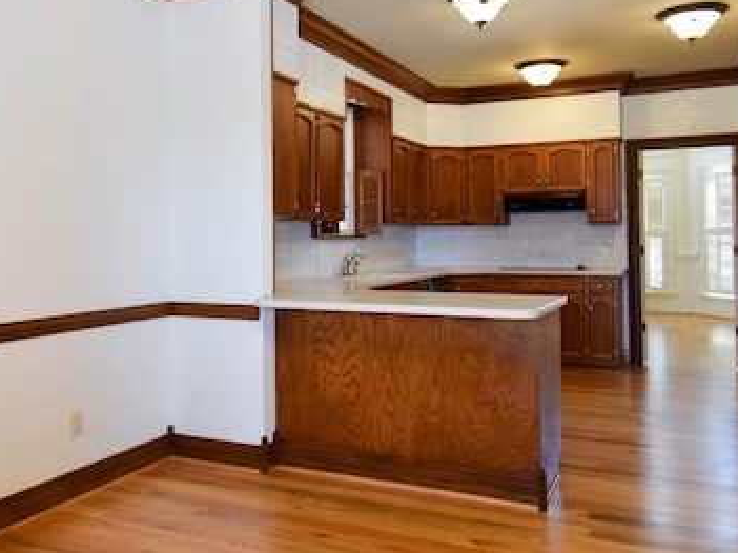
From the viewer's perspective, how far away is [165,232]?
4062 millimetres

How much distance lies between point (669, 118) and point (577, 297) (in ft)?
6.43

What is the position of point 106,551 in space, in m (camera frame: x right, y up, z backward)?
(-1.06, -1.10, -2.89)

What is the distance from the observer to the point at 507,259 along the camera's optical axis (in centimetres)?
786

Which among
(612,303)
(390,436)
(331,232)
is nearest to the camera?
(390,436)

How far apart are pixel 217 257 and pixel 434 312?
4.18 ft

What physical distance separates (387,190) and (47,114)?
363 cm

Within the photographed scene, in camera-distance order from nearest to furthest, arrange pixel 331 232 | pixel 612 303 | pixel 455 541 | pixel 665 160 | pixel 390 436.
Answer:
1. pixel 455 541
2. pixel 390 436
3. pixel 331 232
4. pixel 612 303
5. pixel 665 160

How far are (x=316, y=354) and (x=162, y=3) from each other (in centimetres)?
217

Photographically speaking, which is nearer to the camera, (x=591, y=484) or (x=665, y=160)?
(x=591, y=484)

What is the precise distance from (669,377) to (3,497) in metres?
5.57

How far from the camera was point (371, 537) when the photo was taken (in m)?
3.15

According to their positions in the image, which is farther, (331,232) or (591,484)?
(331,232)

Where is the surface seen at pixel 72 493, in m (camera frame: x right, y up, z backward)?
(-1.42, -1.04, -3.43)

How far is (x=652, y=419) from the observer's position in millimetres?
5218

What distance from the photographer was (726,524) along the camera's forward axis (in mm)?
3394

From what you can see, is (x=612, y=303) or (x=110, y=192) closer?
(x=110, y=192)

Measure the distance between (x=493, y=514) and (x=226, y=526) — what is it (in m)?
1.21

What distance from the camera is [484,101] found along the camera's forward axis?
756 centimetres

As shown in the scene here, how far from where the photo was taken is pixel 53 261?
3.28 meters

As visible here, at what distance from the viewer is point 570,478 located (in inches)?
156

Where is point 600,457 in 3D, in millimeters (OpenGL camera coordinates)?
(1284, -1009, -4342)

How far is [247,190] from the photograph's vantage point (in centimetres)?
394
